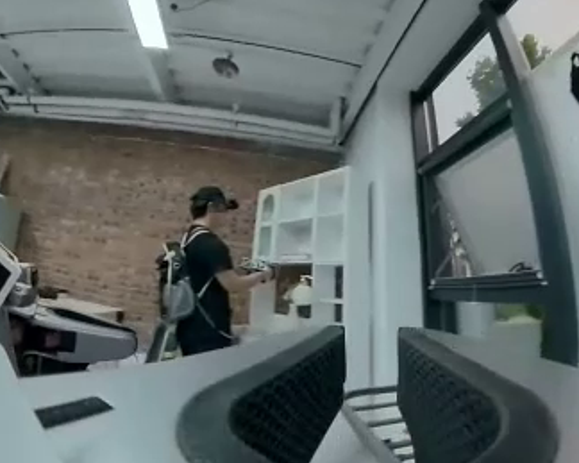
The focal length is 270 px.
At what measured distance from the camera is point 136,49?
2.123m

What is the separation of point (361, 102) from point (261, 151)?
3.815 feet

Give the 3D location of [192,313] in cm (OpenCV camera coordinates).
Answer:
(-52.6, 43.7, 147.7)

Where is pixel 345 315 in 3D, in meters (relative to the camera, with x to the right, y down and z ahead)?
(0.317, 0.507, 1.583)

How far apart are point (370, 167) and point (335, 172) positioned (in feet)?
1.020

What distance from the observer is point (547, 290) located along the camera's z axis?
67.1 centimetres

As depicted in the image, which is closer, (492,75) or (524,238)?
(524,238)

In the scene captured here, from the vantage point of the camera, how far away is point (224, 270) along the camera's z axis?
1.484 metres

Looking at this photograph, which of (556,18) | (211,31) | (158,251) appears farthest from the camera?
(158,251)

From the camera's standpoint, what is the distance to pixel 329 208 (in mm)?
1887

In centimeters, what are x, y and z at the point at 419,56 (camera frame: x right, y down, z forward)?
(82.0, -118.8, 145.0)

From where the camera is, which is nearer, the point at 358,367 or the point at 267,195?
the point at 358,367

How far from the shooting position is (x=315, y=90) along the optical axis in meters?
2.404

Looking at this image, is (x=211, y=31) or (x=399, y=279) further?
(x=211, y=31)

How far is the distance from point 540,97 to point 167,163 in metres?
3.030

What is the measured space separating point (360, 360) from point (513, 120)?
1583 mm

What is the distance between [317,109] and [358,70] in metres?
0.736

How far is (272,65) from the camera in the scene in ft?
7.086

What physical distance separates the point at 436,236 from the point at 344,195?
687 mm

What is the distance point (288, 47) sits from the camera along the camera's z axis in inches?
75.92

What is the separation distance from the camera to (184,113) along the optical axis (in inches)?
94.69

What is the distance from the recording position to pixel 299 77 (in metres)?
2.265

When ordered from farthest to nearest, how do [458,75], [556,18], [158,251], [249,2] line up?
[158,251] → [249,2] → [458,75] → [556,18]
